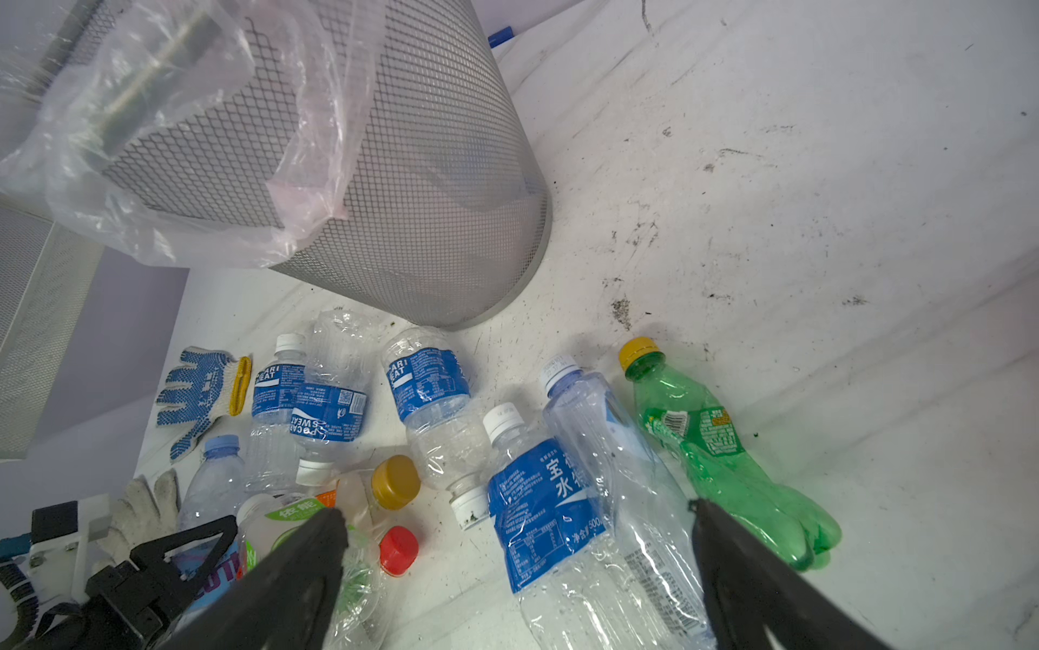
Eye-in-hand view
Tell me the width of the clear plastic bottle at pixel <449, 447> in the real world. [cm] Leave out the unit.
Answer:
6.0
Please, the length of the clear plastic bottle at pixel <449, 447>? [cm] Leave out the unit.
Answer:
16.3
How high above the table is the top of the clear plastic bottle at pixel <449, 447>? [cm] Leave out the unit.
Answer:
6.3
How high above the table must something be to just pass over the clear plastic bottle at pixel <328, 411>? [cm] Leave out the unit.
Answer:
6.2
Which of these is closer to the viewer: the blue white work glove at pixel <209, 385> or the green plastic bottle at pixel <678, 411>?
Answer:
green plastic bottle
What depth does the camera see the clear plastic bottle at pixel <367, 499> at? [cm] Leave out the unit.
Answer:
32.9
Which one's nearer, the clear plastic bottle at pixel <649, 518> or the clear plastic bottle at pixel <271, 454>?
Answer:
clear plastic bottle at pixel <649, 518>
